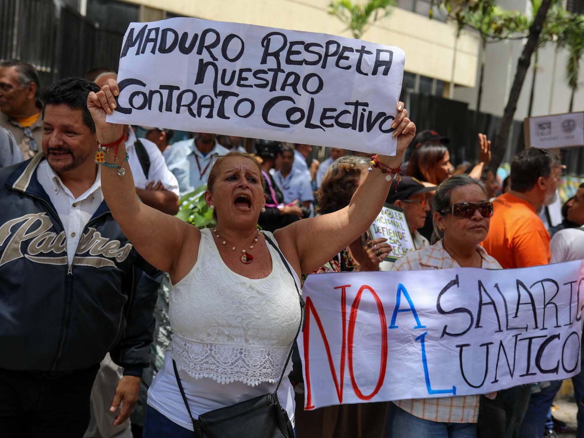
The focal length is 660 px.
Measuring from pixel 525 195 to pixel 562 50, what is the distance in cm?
2199

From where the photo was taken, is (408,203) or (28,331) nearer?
(28,331)

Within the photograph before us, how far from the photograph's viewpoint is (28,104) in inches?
203

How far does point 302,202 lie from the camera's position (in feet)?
29.9

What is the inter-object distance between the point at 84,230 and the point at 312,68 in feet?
3.91

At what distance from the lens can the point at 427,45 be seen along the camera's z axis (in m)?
24.4

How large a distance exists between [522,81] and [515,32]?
44.1 ft

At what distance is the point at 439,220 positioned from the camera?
370cm

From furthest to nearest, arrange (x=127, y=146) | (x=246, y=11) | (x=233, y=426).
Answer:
(x=246, y=11) → (x=127, y=146) → (x=233, y=426)

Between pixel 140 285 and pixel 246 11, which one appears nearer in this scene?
pixel 140 285

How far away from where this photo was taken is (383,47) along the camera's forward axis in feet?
9.27

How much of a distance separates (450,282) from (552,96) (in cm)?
2633

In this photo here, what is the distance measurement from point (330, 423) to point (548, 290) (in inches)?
60.1

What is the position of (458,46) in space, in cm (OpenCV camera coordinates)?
(640, -663, 2556)

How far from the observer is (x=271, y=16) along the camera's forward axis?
19.2m

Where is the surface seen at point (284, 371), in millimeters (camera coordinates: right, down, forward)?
(-32, 625, 2717)

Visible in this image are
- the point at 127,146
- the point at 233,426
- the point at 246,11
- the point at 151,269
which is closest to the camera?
the point at 233,426

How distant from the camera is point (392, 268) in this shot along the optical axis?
3708mm

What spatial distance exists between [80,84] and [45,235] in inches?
27.0

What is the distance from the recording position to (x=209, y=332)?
2.53m

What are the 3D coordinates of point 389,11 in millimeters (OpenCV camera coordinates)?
(3085, -6588, 21076)

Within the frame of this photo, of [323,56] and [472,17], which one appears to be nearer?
[323,56]

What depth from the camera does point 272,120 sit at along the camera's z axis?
2718 mm
